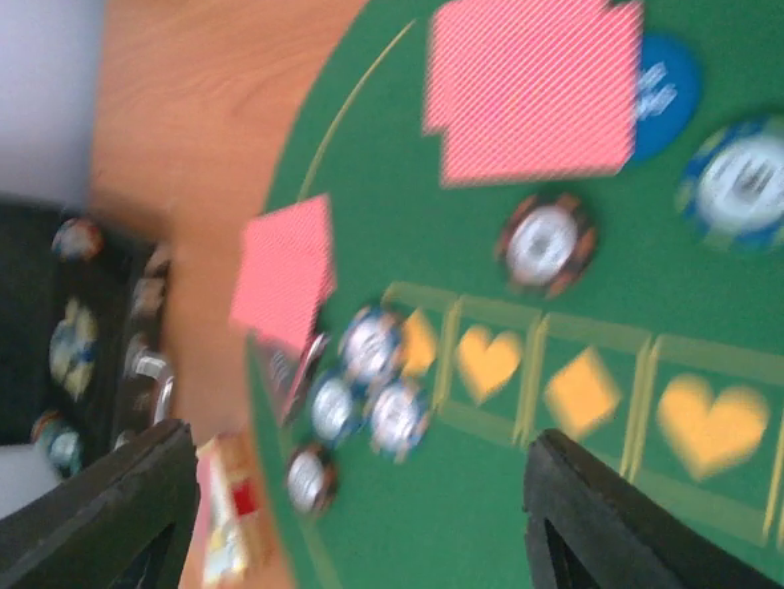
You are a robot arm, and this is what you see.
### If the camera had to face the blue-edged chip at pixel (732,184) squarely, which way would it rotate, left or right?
right

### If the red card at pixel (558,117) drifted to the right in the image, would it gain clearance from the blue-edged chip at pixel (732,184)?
no

